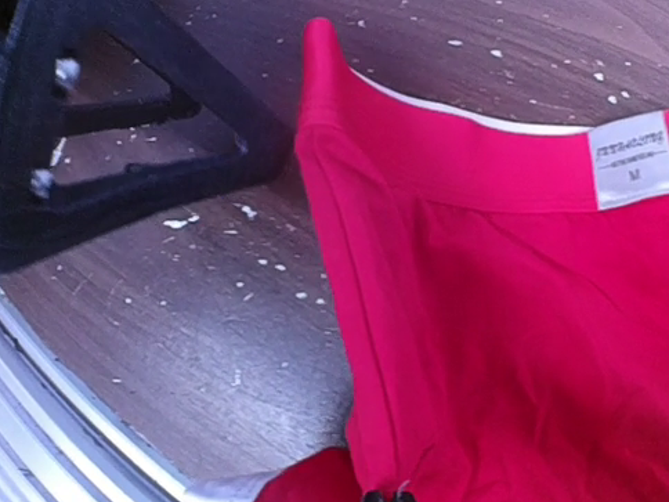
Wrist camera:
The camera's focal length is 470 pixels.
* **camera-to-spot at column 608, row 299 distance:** 5.8in
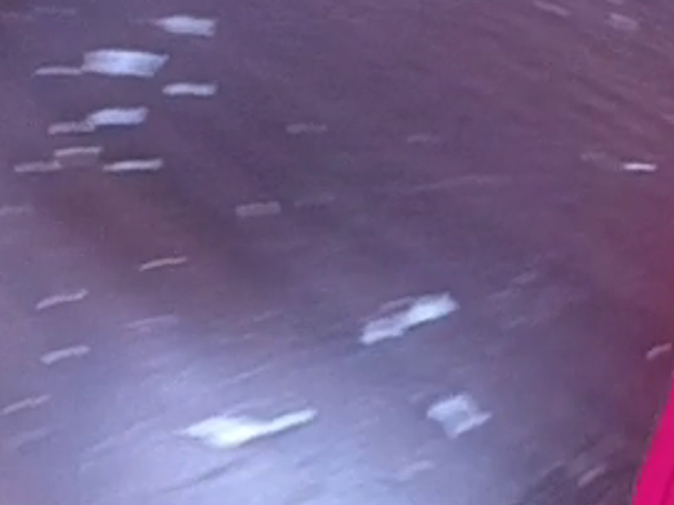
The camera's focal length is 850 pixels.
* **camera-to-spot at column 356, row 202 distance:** 5.1in
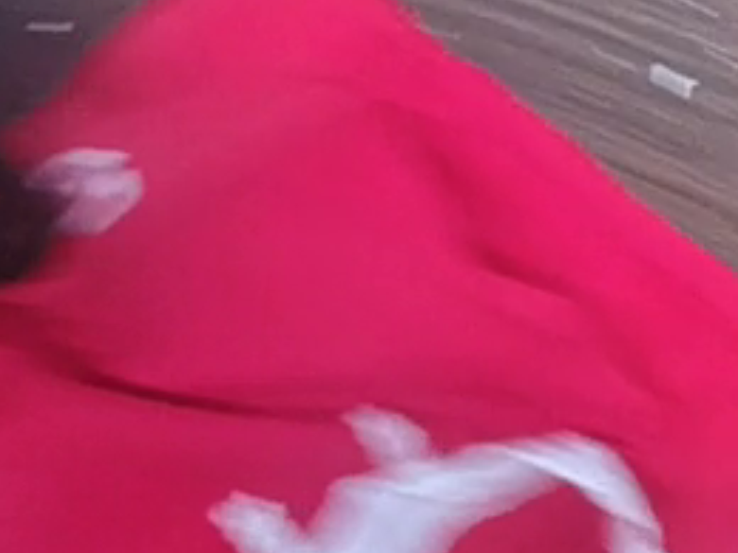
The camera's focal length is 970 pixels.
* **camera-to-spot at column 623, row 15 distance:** 9.1in
